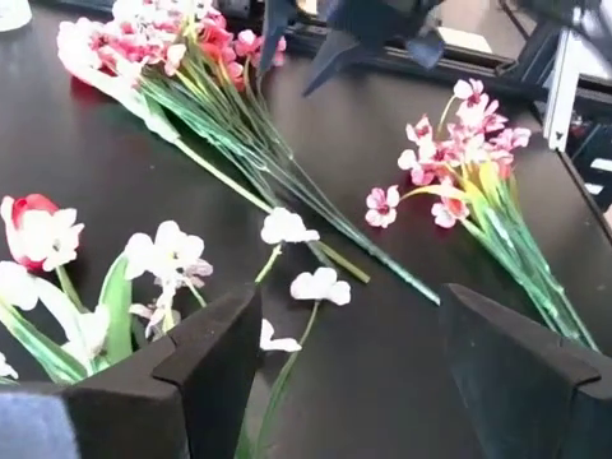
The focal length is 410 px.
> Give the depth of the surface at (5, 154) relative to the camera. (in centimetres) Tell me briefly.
The z-distance from the camera to the surface at (5, 154) is 29.7cm.
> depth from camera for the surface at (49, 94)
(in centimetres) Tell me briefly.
The surface at (49, 94) appears at a camera distance of 35.1cm.
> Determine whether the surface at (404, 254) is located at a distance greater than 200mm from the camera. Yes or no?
Yes.
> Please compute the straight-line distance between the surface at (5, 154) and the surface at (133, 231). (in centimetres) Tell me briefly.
The vector from the surface at (5, 154) to the surface at (133, 231) has a length of 11.8cm.
